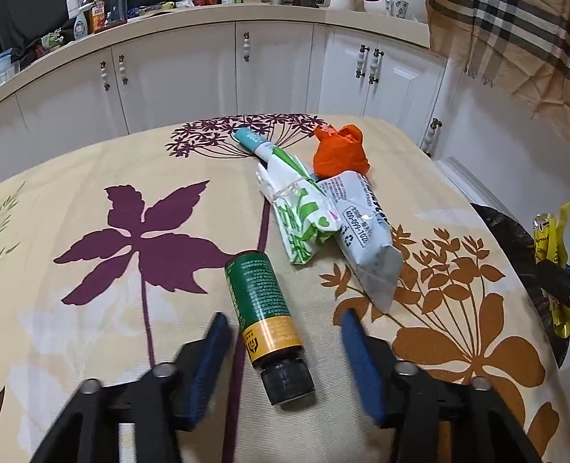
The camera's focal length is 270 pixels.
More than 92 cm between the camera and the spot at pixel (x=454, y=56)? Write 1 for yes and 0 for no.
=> 0
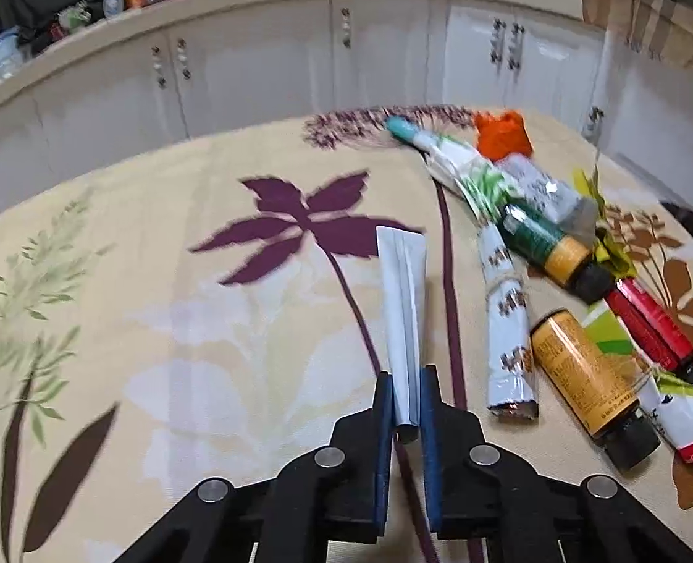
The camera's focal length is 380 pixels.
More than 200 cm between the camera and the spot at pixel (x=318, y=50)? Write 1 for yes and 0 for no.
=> 0
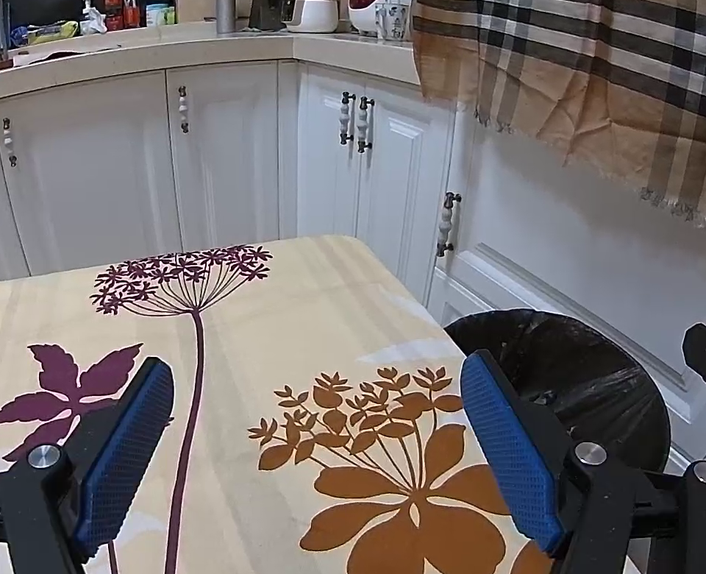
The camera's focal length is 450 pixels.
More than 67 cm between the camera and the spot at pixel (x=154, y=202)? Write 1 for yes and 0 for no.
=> 1
